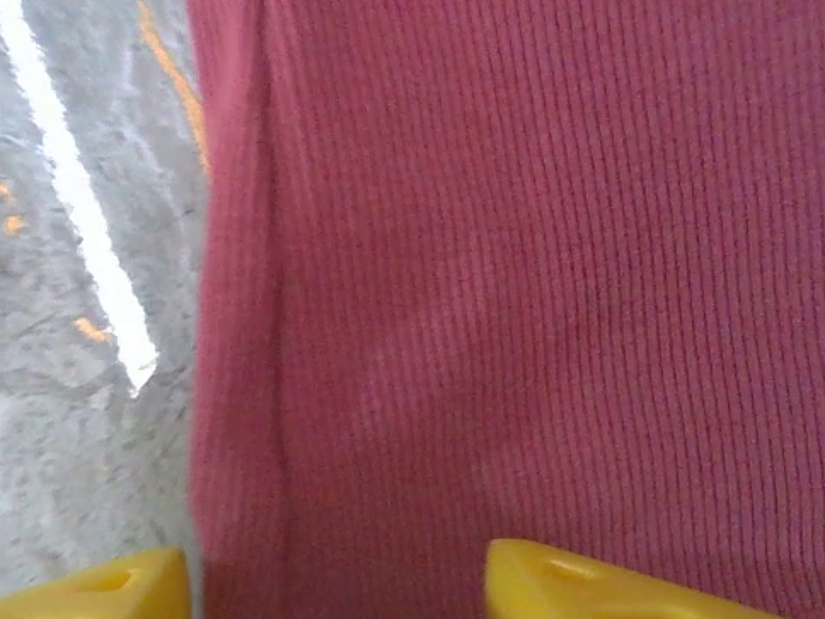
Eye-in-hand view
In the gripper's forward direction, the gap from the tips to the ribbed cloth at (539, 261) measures 1.9 centimeters.
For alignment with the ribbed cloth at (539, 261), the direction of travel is right.
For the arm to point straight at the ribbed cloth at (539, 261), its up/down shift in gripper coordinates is 4.0 centimeters up.
